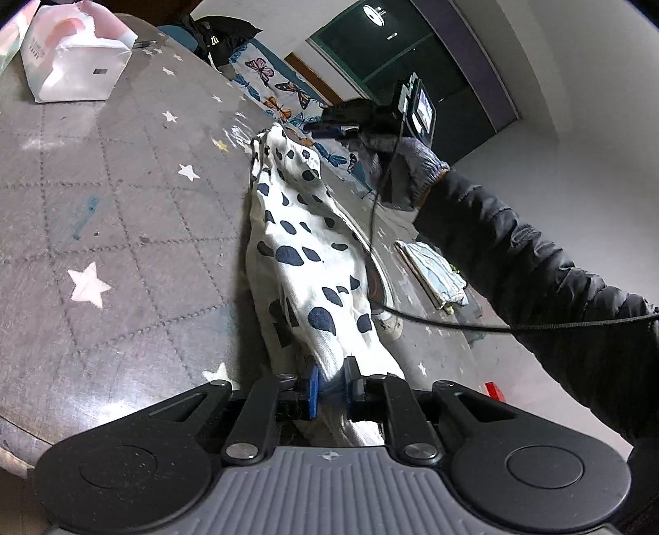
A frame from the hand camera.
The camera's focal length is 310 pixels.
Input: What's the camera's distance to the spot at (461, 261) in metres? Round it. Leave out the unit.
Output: 0.33
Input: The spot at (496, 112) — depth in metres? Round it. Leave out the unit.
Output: 2.62
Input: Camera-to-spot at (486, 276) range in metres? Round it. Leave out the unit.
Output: 0.31
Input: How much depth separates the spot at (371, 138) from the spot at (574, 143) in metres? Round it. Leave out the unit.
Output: 1.61
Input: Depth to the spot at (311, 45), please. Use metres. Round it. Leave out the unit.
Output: 2.00
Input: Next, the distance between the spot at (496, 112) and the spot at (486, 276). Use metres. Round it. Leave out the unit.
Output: 3.46
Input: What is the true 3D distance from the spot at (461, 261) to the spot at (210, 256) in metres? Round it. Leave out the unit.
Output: 0.27
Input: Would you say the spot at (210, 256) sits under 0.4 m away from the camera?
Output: Yes
